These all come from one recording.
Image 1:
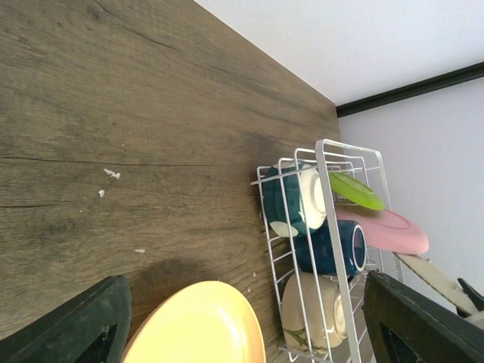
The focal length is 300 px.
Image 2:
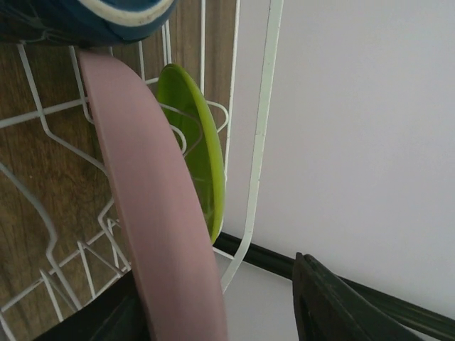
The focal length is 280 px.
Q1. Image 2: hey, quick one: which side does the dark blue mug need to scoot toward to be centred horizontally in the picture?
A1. Right

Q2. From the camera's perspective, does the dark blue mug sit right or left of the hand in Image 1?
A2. Right

